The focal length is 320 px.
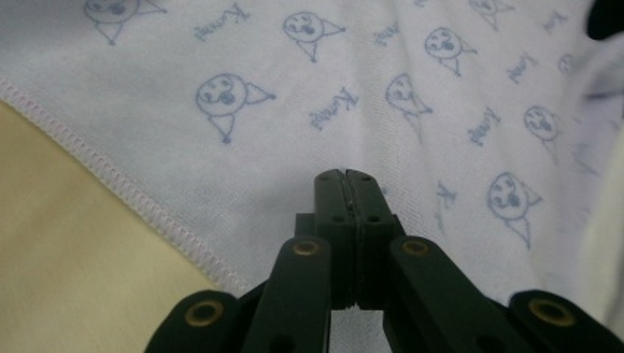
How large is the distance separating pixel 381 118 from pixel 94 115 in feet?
0.422

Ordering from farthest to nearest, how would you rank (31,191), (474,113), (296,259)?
(474,113) → (31,191) → (296,259)

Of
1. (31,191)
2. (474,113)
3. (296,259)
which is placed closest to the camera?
(296,259)

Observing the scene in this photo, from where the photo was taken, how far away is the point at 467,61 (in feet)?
0.643

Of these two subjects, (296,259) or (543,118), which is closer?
(296,259)

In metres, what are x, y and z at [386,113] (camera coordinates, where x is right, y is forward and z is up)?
(0.038, 0.164, 0.032)

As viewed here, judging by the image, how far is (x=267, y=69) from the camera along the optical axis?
16.2 centimetres

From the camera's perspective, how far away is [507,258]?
0.156m

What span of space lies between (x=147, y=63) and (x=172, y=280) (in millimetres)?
99

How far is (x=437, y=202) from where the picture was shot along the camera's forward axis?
0.156 meters

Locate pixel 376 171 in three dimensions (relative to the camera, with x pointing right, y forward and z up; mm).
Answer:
(29, 147, 3)

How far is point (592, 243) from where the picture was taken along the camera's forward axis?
17.2 centimetres

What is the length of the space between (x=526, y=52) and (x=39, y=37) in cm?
27.9

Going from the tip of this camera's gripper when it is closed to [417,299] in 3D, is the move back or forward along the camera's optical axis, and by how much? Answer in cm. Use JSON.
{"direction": "back", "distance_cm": 5.5}

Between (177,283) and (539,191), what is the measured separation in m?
0.188

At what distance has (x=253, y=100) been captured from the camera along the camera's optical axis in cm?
15.2

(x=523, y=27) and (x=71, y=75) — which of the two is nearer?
(x=71, y=75)

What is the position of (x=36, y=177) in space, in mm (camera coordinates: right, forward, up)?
(-102, 118, 0)

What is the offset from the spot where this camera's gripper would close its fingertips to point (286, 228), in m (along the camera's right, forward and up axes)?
(-0.020, 0.015, -0.013)

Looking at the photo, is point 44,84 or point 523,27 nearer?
point 44,84

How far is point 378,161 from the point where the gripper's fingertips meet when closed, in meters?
0.044

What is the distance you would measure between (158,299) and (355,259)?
6.7 centimetres

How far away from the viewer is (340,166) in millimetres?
144

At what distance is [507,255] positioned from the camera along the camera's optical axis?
0.157 metres

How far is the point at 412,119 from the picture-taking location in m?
0.168

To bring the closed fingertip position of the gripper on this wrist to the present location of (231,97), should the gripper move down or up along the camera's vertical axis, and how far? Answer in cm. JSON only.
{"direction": "up", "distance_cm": 4.4}

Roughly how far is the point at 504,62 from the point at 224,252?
208mm
